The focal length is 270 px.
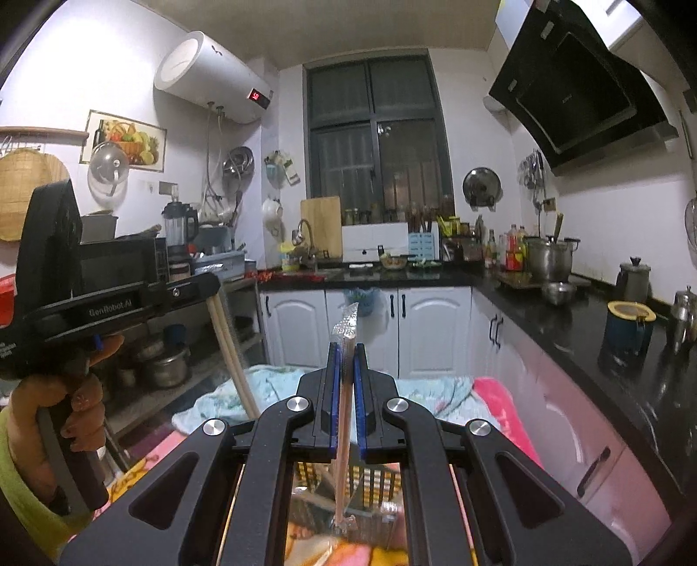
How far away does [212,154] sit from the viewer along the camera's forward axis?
61.47 inches

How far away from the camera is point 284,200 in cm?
206.6

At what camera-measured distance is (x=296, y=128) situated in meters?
1.945

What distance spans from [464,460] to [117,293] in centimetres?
15.9

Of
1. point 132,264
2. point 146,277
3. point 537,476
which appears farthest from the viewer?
point 146,277

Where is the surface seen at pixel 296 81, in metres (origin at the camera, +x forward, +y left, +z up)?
(1.865, 0.453, 1.847)

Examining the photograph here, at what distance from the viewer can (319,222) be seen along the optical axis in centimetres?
200.3

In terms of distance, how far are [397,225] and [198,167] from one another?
1478 mm

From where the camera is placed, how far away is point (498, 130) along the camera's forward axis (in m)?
1.572

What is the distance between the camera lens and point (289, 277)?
5.203 feet

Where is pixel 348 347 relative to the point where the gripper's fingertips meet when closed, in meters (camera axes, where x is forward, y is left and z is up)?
(-0.018, 0.000, 0.011)

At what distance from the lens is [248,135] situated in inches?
68.12

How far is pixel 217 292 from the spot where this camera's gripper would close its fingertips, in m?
0.119

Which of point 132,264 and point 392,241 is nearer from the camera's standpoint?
point 132,264

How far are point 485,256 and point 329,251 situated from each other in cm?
114.9

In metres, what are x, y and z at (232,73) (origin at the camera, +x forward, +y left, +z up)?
(1.138, 0.693, 1.295)

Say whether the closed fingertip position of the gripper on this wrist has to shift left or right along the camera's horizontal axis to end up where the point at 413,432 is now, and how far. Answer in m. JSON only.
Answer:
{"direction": "right", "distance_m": 0.018}

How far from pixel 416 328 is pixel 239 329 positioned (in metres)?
1.015

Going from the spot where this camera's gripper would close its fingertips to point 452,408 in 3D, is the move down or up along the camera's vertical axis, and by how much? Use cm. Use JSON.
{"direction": "down", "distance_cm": 25.5}

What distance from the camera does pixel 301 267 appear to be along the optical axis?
6.706 feet

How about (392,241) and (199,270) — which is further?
(392,241)

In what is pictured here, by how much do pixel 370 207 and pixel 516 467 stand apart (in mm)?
2094

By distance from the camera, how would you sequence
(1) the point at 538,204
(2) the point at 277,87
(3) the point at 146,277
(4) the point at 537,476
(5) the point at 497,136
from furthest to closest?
(2) the point at 277,87
(5) the point at 497,136
(1) the point at 538,204
(3) the point at 146,277
(4) the point at 537,476

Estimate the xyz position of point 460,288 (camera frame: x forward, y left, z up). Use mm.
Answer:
(1353, -615, -18)

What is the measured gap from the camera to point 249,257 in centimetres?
188.5

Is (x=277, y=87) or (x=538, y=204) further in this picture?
(x=277, y=87)

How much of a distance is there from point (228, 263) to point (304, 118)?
144.0 cm
